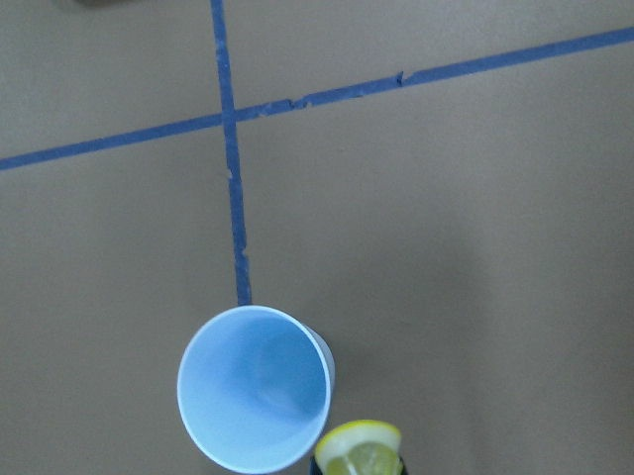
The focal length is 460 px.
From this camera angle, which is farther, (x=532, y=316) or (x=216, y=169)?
(x=216, y=169)

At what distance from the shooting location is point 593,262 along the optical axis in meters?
0.279

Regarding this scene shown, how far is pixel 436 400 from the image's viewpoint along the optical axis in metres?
0.282

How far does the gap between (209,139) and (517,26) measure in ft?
0.760

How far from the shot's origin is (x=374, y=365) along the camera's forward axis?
0.960 feet

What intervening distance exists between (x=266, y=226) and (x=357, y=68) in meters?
0.131

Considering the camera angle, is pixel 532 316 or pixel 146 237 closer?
pixel 532 316

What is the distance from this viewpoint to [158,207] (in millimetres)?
342

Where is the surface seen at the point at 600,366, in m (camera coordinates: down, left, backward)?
(0.077, -0.166, -0.269)

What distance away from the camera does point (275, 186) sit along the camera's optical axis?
0.327 m

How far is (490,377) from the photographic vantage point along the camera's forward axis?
27.9 centimetres

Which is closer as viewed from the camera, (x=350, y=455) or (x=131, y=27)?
(x=350, y=455)

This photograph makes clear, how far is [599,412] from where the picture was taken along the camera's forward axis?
265mm

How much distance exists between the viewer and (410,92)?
320 millimetres

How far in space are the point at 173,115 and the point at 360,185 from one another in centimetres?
15.7

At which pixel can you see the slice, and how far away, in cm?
[359, 446], 14.3 cm

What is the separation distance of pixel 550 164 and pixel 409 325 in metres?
0.137

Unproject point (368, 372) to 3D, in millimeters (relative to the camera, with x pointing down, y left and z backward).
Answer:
(87, -32, -293)
